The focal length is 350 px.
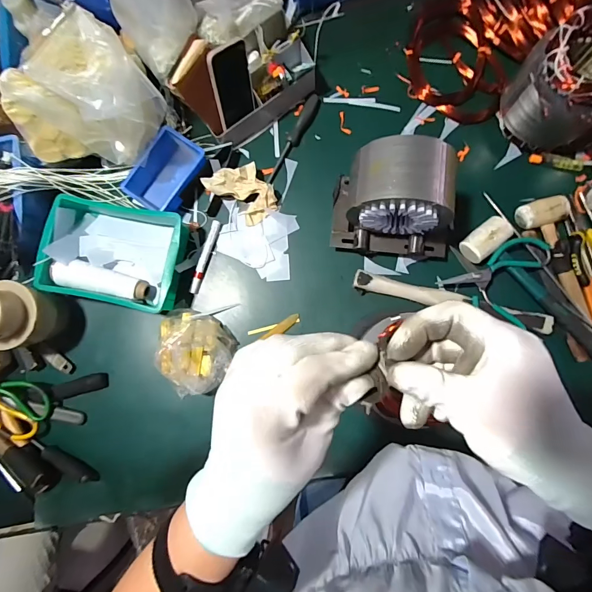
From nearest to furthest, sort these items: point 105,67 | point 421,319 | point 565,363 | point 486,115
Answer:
1. point 421,319
2. point 105,67
3. point 565,363
4. point 486,115

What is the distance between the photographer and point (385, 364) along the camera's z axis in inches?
9.16

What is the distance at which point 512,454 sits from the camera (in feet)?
0.653

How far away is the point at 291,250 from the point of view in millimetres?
670

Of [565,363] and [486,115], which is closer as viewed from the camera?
[565,363]

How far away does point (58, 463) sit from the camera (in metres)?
0.637

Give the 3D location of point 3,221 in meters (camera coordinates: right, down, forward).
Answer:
(-0.497, -0.127, 0.591)

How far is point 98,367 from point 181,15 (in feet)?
2.021

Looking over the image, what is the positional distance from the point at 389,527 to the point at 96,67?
677 mm

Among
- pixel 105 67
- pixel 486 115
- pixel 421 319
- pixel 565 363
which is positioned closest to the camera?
pixel 421 319

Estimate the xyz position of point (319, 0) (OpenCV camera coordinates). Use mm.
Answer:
(46, -577, 689)

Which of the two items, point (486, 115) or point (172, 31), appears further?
point (486, 115)

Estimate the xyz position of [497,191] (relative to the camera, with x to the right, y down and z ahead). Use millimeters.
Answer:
(385, -201, 686)

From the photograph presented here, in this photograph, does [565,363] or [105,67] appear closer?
[105,67]

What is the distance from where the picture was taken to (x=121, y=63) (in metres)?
0.533

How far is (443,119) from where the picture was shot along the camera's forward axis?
26.39 inches

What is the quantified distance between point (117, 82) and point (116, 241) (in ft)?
0.946

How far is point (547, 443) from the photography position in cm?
19.4

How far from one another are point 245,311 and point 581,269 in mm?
589

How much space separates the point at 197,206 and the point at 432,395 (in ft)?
1.962

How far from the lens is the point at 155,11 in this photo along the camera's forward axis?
522mm

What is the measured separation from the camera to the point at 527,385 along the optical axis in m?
0.197

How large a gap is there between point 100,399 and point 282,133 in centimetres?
61.8
